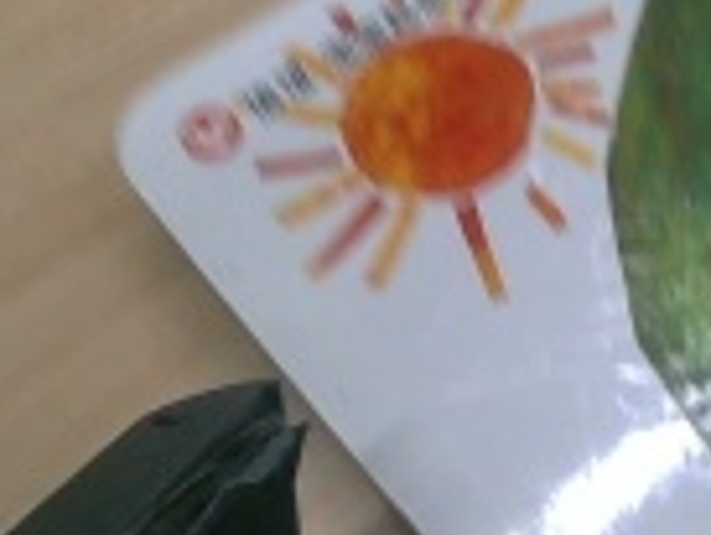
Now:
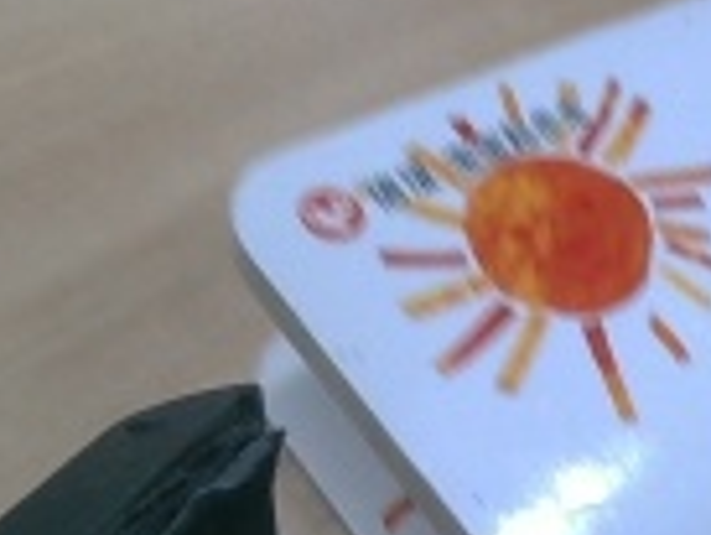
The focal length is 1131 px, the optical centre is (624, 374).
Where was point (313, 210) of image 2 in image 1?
moved
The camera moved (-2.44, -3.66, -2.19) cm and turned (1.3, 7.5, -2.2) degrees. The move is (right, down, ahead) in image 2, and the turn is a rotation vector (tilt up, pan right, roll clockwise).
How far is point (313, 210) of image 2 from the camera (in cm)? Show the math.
Same point in image 1: it moved, so can't triangulate
Estimated depth ≈ 12.7 cm
